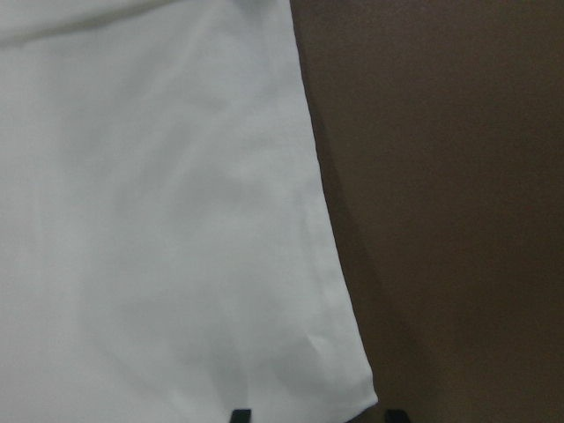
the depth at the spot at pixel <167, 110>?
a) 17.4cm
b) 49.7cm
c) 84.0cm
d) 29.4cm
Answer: a) 17.4cm
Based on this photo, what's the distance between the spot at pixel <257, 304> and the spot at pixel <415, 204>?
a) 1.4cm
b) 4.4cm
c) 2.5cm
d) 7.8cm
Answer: d) 7.8cm
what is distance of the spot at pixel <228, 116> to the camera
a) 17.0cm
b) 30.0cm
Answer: a) 17.0cm
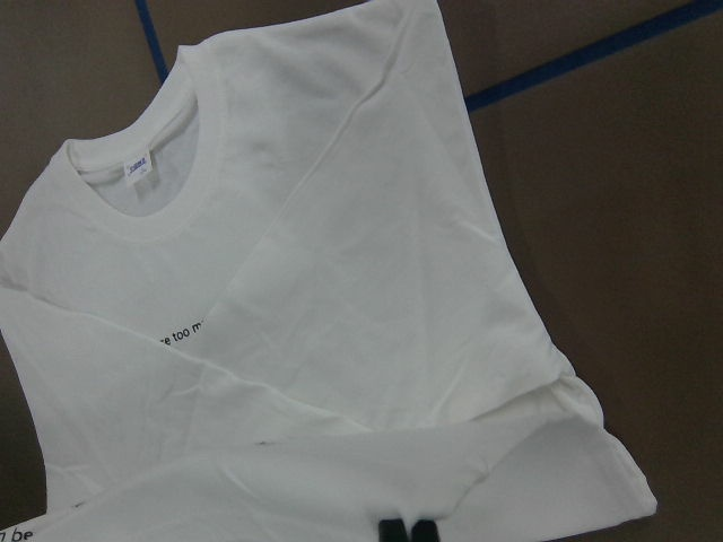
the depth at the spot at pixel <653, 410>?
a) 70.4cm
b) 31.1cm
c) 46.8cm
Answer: b) 31.1cm
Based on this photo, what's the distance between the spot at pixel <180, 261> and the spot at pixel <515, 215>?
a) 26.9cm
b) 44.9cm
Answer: a) 26.9cm
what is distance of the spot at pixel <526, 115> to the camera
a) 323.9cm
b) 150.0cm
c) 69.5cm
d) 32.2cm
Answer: d) 32.2cm
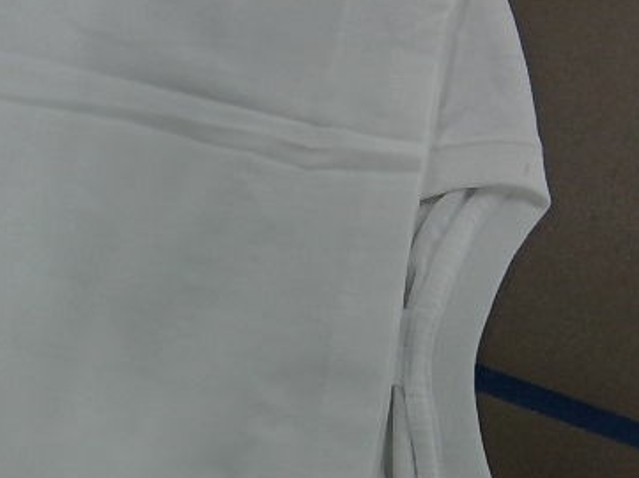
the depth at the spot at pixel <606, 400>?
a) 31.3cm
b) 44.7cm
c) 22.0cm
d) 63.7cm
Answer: a) 31.3cm
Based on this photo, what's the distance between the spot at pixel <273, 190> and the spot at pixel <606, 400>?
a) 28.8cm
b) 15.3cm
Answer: b) 15.3cm
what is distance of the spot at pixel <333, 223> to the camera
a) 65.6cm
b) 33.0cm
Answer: b) 33.0cm
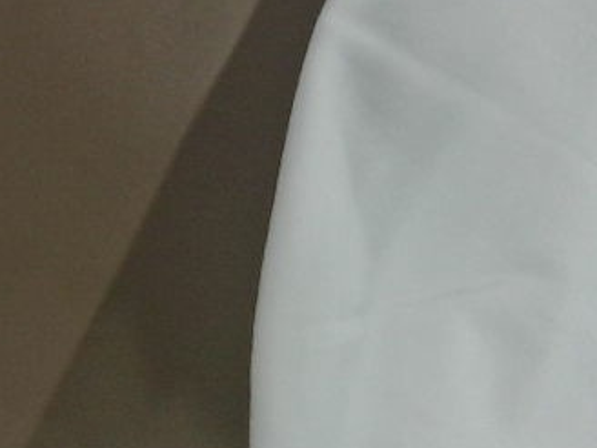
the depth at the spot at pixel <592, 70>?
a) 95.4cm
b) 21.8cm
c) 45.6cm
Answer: b) 21.8cm
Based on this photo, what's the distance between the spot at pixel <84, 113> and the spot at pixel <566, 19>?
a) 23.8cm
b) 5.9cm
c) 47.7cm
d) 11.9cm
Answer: d) 11.9cm
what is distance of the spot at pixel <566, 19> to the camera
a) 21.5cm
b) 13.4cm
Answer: a) 21.5cm
